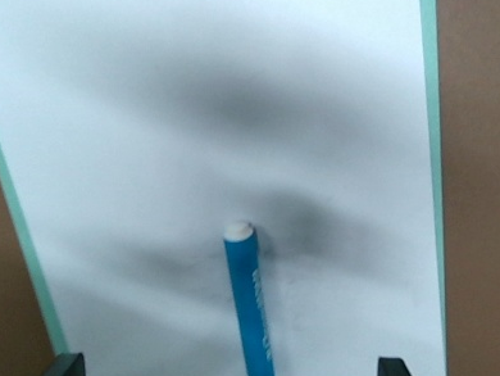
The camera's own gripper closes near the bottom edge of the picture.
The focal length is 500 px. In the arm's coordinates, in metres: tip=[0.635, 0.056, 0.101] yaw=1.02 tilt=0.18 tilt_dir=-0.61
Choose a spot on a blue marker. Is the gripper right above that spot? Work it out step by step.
Blue marker: pixel (241, 236)
Spot straight below the gripper: (246, 256)
Offset right in the picture ~ -0.002 m
Offset up in the picture ~ 0.009 m
Picture right, in the arm's axes = (cos(yaw), sin(yaw)) = (cos(1.02), sin(1.02)) = (0.523, 0.852)
Picture up, in the arm's axes = (-sin(yaw), cos(yaw)) = (-0.852, 0.523)
Move = offset right * picture right + offset up * picture up = -0.002 * (0.523, 0.852) + 0.009 * (-0.852, 0.523) = (-0.009, 0.003) m
Goal = tip + move = (0.635, 0.056) + (-0.009, 0.003) = (0.626, 0.059) m
Distance to move = sqrt((-0.009)**2 + 0.003**2) = 0.009 m
Lined up (within 0.02 m)? 0.009 < 0.02, so yes
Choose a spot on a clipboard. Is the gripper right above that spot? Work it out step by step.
Clipboard: pixel (190, 64)
Spot straight below the gripper: (246, 256)
Offset right in the picture ~ -0.024 m
Offset up in the picture ~ 0.093 m
Picture right, in the arm's axes = (cos(yaw), sin(yaw)) = (cos(1.02), sin(1.02)) = (0.523, 0.852)
Picture up, in the arm's axes = (-sin(yaw), cos(yaw)) = (-0.852, 0.523)
Move = offset right * picture right + offset up * picture up = -0.024 * (0.523, 0.852) + 0.093 * (-0.852, 0.523) = (-0.092, 0.028) m
Goal = tip + move = (0.635, 0.056) + (-0.092, 0.028) = (0.543, 0.084) m
Distance to move = sqrt((-0.092)**2 + 0.028**2) = 0.096 m
Lined up (within 0.02 m)? 0.096 >= 0.02, so no
